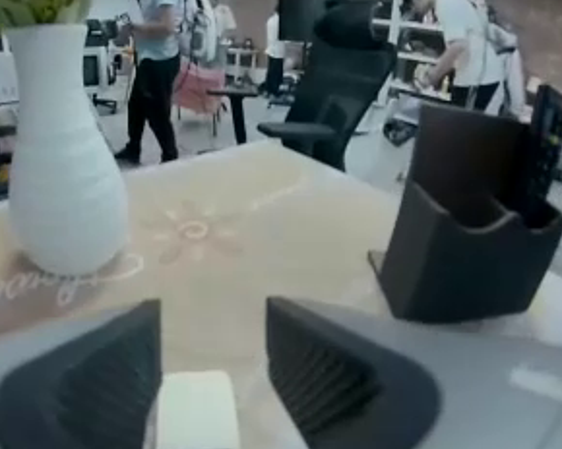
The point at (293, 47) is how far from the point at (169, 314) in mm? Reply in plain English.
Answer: roughly 4814 millimetres
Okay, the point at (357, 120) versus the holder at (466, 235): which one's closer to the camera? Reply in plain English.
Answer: The holder at (466, 235) is closest.
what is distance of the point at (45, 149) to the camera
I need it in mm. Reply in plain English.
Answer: Approximately 156 millimetres.
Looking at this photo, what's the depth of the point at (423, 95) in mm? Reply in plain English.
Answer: Its depth is about 3755 millimetres.
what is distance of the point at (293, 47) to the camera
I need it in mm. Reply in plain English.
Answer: Depth: 4107 millimetres.
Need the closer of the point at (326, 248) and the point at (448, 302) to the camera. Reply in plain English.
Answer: Closer: the point at (448, 302)
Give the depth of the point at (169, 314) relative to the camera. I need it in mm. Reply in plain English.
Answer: I'd say 222 millimetres.
